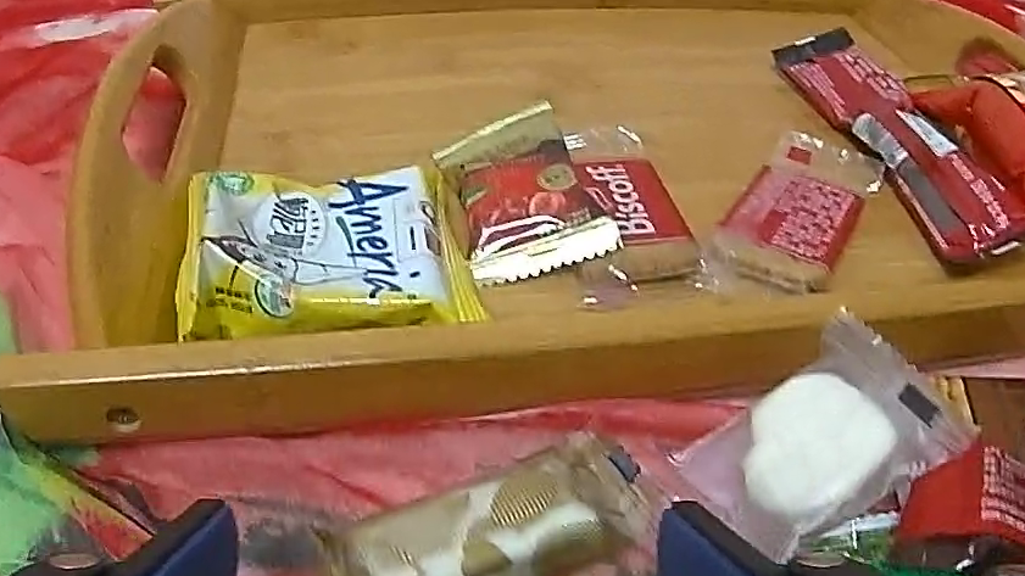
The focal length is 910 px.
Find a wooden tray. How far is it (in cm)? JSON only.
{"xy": [336, 380], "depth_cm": 19.6}
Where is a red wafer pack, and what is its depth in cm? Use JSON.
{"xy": [792, 214], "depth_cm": 25.8}
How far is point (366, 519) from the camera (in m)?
0.181
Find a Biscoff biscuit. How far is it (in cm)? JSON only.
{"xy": [638, 218], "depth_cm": 25.1}
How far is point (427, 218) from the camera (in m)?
0.237
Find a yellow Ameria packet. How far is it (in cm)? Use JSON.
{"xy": [321, 255], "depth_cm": 22.8}
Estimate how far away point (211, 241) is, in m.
0.213
